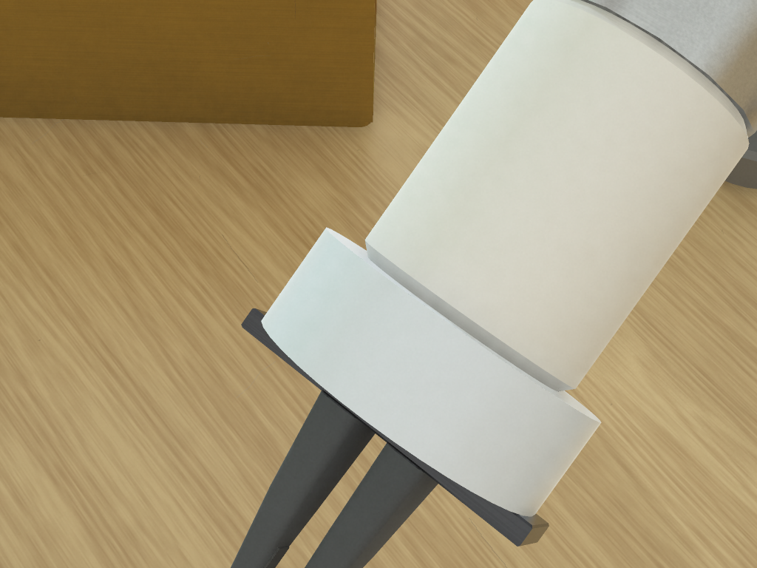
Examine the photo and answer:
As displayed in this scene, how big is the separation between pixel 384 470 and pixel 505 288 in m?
0.06

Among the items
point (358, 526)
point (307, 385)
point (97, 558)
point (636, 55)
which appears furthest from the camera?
point (307, 385)

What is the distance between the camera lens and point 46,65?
2.435 ft

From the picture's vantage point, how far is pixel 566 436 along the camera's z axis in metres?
0.27

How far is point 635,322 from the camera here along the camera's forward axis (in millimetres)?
719

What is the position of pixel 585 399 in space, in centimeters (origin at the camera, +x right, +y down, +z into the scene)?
(12.2, 6.8, 69.0)

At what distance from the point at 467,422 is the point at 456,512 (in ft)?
1.35

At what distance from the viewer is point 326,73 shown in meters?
0.74

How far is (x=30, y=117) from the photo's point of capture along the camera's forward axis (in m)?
0.80

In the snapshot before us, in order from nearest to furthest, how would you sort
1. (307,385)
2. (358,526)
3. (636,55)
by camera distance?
(636,55) < (358,526) < (307,385)

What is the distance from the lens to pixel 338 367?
10.05 inches

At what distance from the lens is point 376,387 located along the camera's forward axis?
25.2 centimetres

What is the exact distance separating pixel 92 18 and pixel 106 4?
0.02m

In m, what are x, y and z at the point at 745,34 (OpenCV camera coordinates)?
(0.081, -0.055, 0.257)

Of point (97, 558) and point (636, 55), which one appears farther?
point (97, 558)

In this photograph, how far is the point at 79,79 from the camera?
0.76 m

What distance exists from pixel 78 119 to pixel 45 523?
291 mm

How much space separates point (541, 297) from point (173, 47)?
51.2 centimetres

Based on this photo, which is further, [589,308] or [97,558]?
[97,558]

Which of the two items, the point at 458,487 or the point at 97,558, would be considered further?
the point at 97,558

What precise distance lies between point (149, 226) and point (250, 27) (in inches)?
5.76

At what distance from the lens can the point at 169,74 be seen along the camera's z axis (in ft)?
2.45

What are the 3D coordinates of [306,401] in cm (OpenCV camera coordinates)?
(-4.2, 6.9, 68.6)
